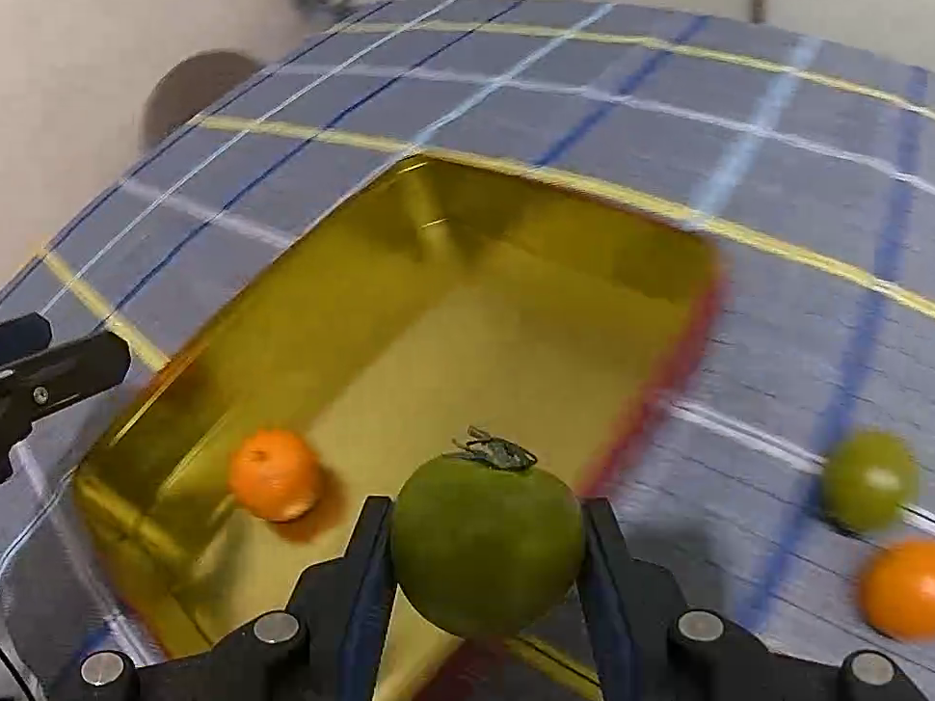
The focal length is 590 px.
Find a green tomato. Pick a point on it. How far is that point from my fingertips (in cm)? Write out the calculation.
Where the fingertips would meet: at (489, 528), depth ~ 12.9 cm
Green tomato: at (486, 528), depth ~ 9.9 cm
Ahead = object depth - fingertip depth = 9.9 - 12.9 = -3.0 cm
Right of the fingertips ~ -0.1 cm
Down from the fingertips ~ -0.8 cm
Total distance = sqrt(ahead**2 + right**2 + down**2) = sqrt((-3.0)**2 + (-0.1)**2 + (-0.8)**2) = 3.1 cm
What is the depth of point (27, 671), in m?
0.20
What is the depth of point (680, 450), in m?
0.21
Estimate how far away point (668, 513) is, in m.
0.20
